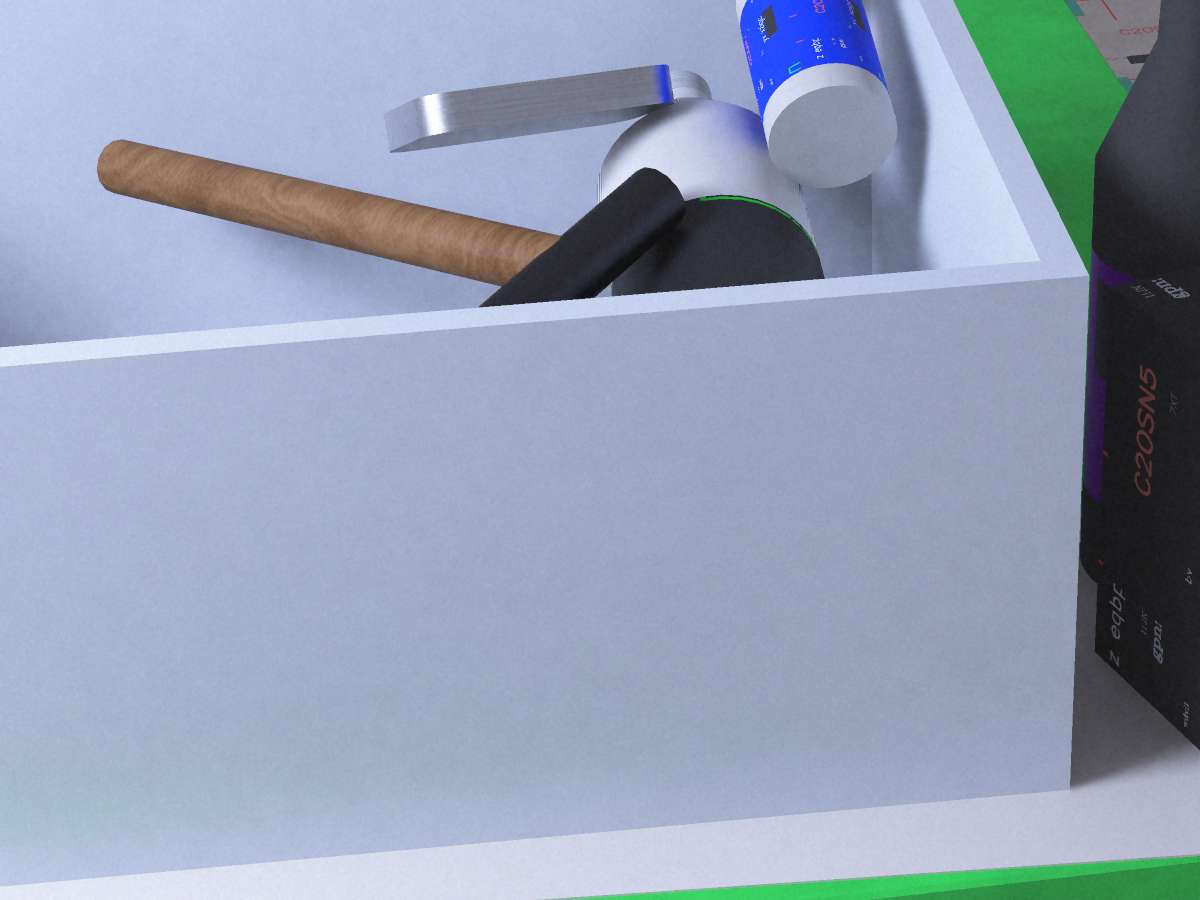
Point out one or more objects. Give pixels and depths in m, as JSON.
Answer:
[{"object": "tray", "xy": [527, 108], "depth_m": 1.185}]

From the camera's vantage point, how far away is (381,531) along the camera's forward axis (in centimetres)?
100.7

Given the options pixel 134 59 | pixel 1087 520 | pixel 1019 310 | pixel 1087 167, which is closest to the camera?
pixel 1019 310

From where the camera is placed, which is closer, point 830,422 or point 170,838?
point 830,422

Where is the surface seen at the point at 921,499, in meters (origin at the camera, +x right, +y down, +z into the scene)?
(0.114, 0.018, 1.018)

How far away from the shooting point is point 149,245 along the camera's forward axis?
4.494 feet

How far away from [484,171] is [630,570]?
388mm

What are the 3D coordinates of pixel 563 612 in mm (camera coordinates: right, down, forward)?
(-13, 59, 1031)

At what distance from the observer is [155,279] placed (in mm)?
1379

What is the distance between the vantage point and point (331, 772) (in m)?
1.059

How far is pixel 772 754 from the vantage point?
1.070 meters

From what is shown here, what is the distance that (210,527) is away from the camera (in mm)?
1001

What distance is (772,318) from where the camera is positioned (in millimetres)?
976

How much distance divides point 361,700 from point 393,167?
38.8cm

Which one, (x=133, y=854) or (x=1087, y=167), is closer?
(x=133, y=854)

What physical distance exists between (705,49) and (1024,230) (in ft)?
1.182

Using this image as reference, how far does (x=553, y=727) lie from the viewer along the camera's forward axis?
3.465ft

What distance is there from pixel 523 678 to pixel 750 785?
0.329ft
